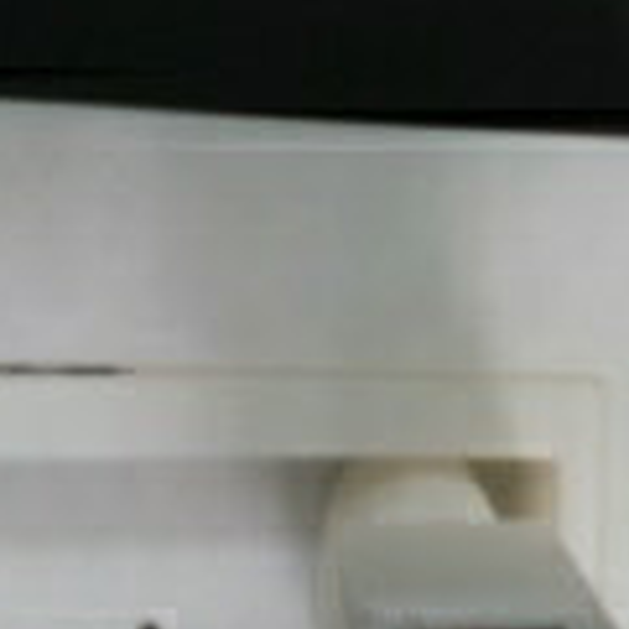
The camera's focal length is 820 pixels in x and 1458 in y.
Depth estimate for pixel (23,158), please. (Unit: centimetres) 11.4 cm
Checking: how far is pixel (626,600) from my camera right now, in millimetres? 120 mm
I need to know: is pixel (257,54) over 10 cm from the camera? yep
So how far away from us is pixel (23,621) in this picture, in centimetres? 14.4 cm
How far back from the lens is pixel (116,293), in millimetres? 115 mm
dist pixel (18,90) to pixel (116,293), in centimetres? 3.9 cm
